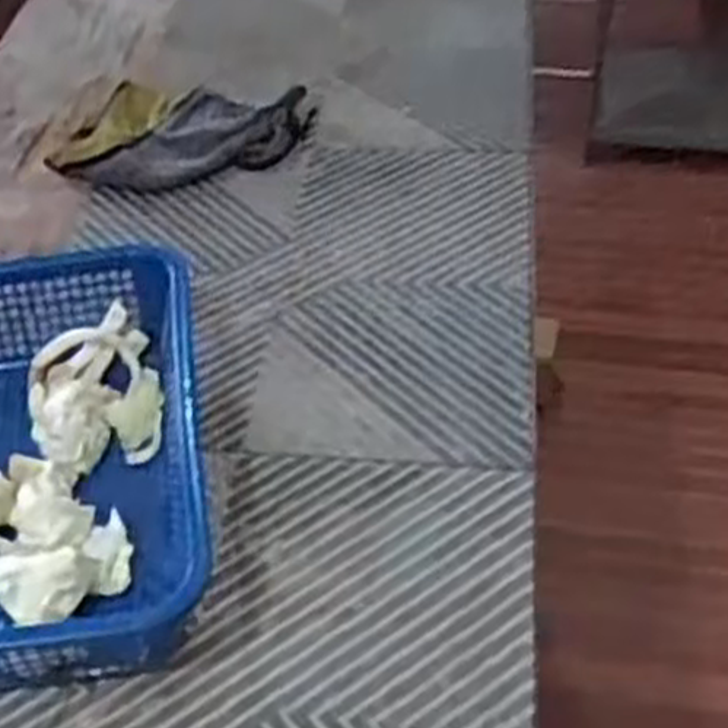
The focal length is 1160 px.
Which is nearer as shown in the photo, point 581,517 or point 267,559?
point 267,559

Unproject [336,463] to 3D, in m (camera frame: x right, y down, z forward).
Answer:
(-0.020, 0.068, 0.805)

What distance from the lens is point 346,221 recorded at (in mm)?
1013

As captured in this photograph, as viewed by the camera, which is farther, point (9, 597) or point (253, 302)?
point (253, 302)

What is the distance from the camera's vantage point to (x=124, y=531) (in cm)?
72.1

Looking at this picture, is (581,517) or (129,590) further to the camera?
(581,517)

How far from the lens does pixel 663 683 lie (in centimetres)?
173.4

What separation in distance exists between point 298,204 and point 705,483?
1.239m

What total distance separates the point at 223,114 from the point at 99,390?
374 mm

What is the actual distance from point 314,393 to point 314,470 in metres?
0.069

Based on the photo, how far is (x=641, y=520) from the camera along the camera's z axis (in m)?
1.949

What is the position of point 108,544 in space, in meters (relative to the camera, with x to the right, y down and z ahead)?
(-0.161, 0.114, 0.720)

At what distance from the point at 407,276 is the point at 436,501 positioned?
0.804 ft

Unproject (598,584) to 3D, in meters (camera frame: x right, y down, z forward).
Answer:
(0.359, 0.340, 1.841)

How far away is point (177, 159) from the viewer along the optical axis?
1044 mm

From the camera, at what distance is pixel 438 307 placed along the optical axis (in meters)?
0.944

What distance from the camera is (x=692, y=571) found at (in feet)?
6.220

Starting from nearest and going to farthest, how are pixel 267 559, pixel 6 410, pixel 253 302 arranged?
1. pixel 267 559
2. pixel 6 410
3. pixel 253 302

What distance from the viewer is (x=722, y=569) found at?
1.907 m

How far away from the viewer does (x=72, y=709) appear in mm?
658

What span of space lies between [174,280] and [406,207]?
28.2cm

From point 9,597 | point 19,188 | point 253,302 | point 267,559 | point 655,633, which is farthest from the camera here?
point 655,633

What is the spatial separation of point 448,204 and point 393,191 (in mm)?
53
